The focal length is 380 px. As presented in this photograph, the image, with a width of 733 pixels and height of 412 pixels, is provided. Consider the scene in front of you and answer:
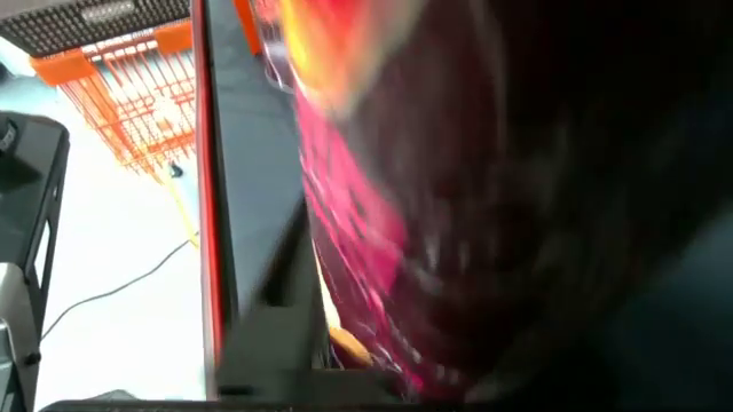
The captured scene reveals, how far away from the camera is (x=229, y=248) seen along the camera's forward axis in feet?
0.667

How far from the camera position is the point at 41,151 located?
387 mm

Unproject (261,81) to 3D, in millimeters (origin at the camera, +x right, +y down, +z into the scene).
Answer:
(-83, -100, 304)

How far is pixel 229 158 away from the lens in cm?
24.7

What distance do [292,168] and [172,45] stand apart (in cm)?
54.4

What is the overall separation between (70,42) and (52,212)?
360mm

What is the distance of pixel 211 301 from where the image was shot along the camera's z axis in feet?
0.601

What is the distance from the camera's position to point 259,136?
0.855 feet

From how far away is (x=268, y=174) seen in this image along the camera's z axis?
0.237 metres

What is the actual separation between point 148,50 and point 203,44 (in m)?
0.409

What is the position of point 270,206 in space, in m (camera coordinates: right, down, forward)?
(-0.055, 0.001, 0.220)

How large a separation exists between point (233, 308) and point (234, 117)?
151 millimetres

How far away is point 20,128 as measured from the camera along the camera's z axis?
38.3cm

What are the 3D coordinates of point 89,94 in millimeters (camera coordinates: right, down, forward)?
(-490, -198, 664)

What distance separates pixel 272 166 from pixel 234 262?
7.1 cm

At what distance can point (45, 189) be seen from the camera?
37.1 cm

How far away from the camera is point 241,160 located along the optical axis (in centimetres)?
24.6
